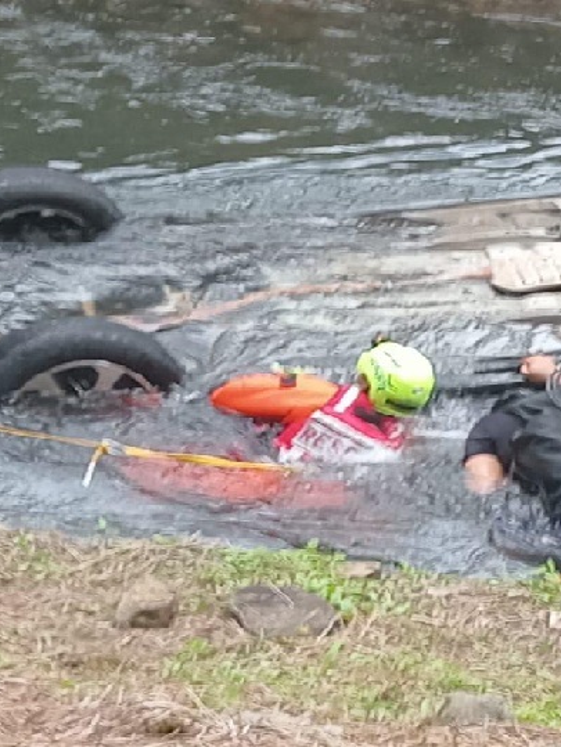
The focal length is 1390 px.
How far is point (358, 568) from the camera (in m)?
5.70
